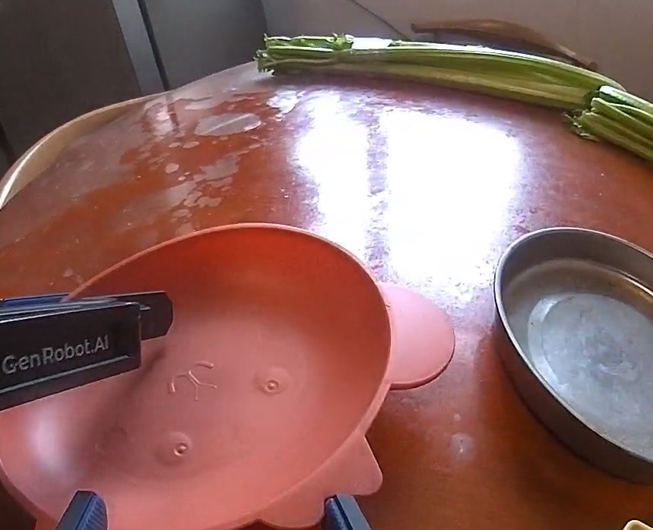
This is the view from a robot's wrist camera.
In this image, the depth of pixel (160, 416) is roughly 0.152 m.
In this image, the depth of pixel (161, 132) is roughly 0.420 m.
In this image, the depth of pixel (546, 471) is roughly 0.145 m.
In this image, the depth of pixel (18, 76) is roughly 0.824 m.
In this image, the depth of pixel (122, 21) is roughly 0.722 m.
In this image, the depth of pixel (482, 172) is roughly 0.320 m.
